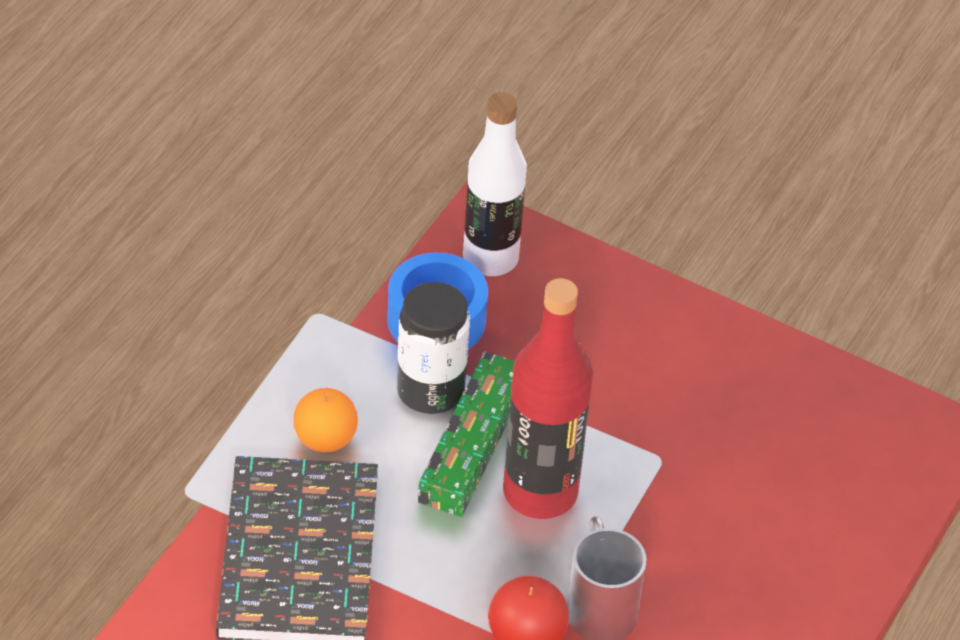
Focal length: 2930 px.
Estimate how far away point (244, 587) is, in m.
2.810
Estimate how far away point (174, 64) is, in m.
4.559
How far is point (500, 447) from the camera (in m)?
2.960
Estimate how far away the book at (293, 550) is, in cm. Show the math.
True size ~ 14.3 cm
Opposite edges: (225, 546), (371, 556)
Size in pixels = sqrt((371 - 225)**2 + (556 - 546)**2) = 146 px
Depth = focal length * true size / size in pixels = 2930 * 14.3 / 146 = 287.0 cm
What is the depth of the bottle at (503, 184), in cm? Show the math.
True size ~ 5.8 cm
Opposite edges: (468, 181), (524, 186)
Size in pixels = sqrt((524 - 468)**2 + (186 - 181)**2) = 56 px
Depth = focal length * true size / size in pixels = 2930 * 5.8 / 56 = 303.5 cm
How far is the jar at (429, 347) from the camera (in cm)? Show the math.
True size ~ 6.9 cm
Opposite edges: (398, 346), (467, 349)
Size in pixels = sqrt((467 - 398)**2 + (349 - 346)**2) = 69 px
Depth = focal length * true size / size in pixels = 2930 * 6.9 / 69 = 293.0 cm
